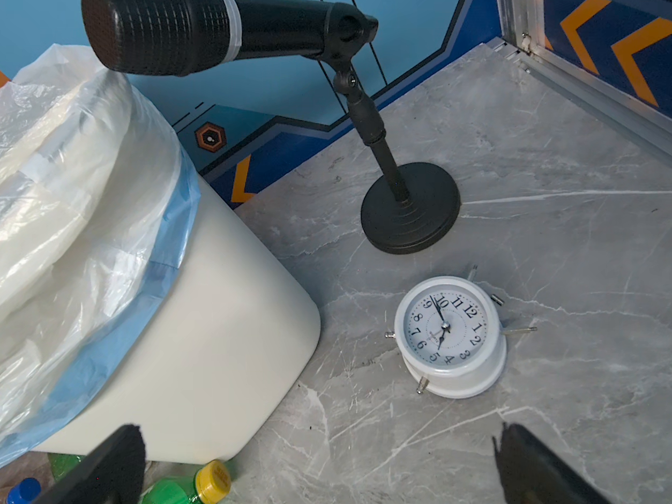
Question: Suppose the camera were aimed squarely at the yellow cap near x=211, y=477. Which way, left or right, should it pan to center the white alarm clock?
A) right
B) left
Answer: A

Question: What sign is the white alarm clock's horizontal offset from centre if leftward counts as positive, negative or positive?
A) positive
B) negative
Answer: B

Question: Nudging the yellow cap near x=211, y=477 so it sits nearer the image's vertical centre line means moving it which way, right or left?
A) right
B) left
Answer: A

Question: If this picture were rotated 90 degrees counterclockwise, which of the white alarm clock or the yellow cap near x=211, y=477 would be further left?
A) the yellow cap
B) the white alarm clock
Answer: B

